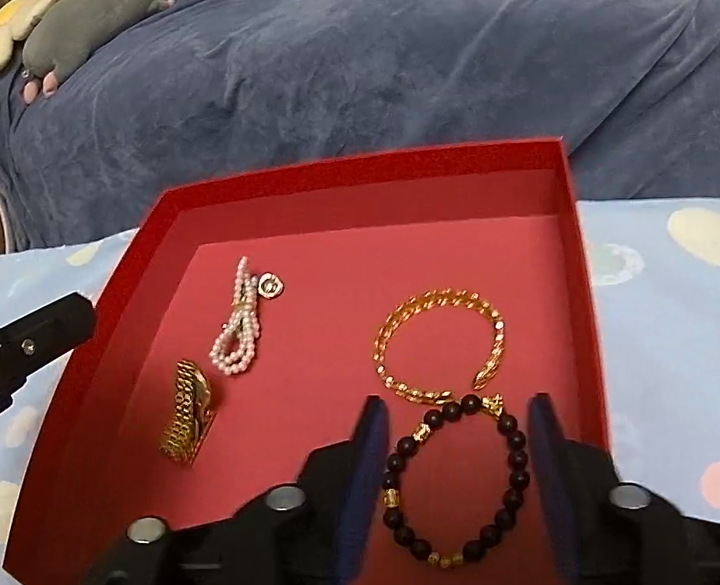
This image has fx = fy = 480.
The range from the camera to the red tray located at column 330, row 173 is 0.25 metres.
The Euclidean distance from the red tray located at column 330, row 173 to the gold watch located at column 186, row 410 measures 0.14 metres.
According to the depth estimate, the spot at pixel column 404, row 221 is 0.27 metres from the camera.
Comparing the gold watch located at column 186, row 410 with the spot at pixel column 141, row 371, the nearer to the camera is the gold watch located at column 186, row 410.
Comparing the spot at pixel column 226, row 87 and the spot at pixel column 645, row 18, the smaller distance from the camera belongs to the spot at pixel column 645, row 18.
